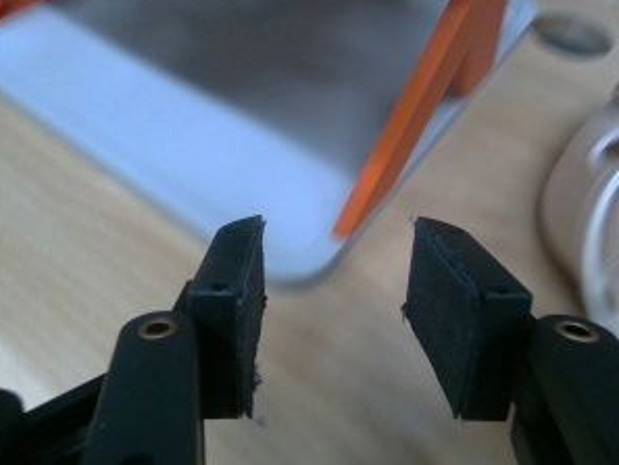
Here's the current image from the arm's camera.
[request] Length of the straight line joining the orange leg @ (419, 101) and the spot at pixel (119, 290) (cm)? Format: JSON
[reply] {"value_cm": 13.2}
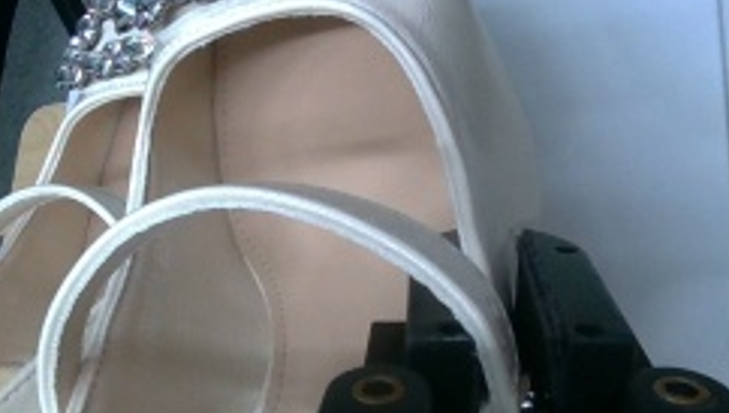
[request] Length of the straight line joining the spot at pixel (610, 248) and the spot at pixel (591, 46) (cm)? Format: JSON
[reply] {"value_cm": 5.6}
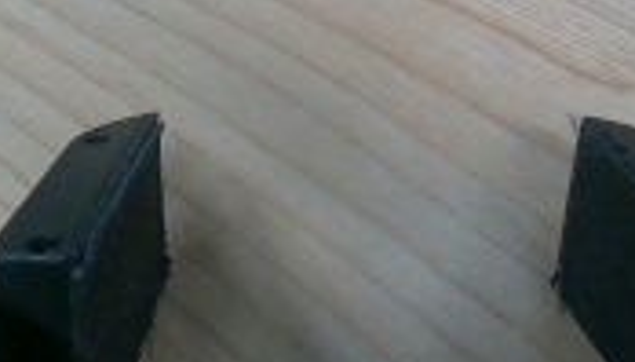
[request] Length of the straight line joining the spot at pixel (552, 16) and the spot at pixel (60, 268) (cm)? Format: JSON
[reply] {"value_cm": 9.8}
